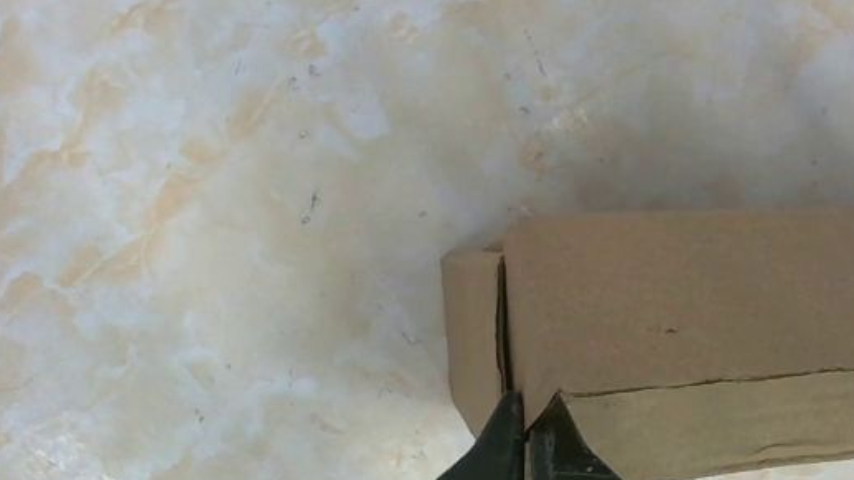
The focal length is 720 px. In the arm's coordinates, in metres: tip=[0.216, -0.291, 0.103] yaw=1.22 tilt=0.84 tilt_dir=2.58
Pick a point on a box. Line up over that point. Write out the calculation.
Box: at (780, 337)
Going straight down, the gripper lands at: (470, 355)
Offset right in the picture ≈ 0.037 m
Offset up in the picture ≈ 0.017 m
Picture right, in the arm's axes = (cos(yaw), sin(yaw)) = (cos(1.22), sin(1.22)) = (0.344, 0.939)
Picture up, in the arm's axes = (-sin(yaw), cos(yaw)) = (-0.939, 0.344)
Move = offset right × picture right + offset up × picture up = 0.037 × (0.344, 0.939) + 0.017 × (-0.939, 0.344) = (-0.003, 0.041) m
Target = tip + move = (0.216, -0.291) + (-0.003, 0.041) = (0.213, -0.250) m
Length of the move = √((-0.003)² + 0.041²) = 0.041 m
Already lined up (within 0.02 m)? 0.041 ≥ 0.02, so no
